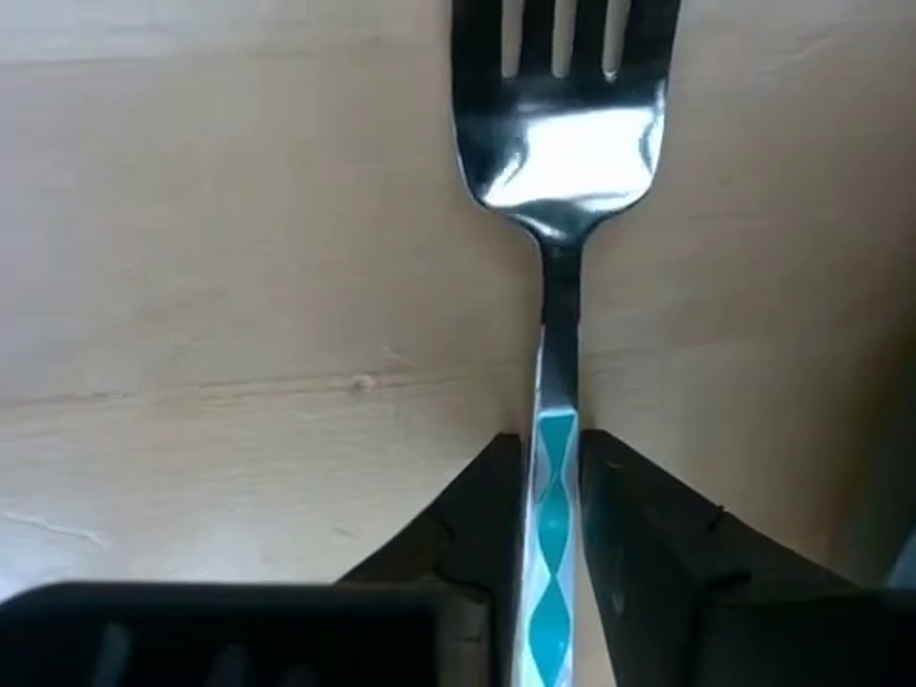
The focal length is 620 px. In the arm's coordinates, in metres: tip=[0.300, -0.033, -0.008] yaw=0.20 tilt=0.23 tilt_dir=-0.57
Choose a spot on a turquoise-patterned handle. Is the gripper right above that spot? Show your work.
Turquoise-patterned handle: at (552, 468)
Spot straight below the gripper: (536, 457)
Offset right in the picture ≈ 0.003 m
Offset up in the picture ≈ -0.002 m
Picture right, in the arm's axes = (cos(yaw), sin(yaw)) = (cos(0.20), sin(0.20)) = (0.980, 0.199)
Picture up, in the arm's axes = (-sin(yaw), cos(yaw)) = (-0.199, 0.980)
Move = offset right × picture right + offset up × picture up = 0.003 × (0.980, 0.199) + (-0.002) × (-0.199, 0.980) = (0.003, -0.001) m
Target = tip + move = (0.300, -0.033) + (0.003, -0.001) = (0.303, -0.034) m
Length of the move = √(0.003² + (-0.001)²) = 0.003 m
Lined up (within 0.02 m)? 0.003 < 0.02, so yes
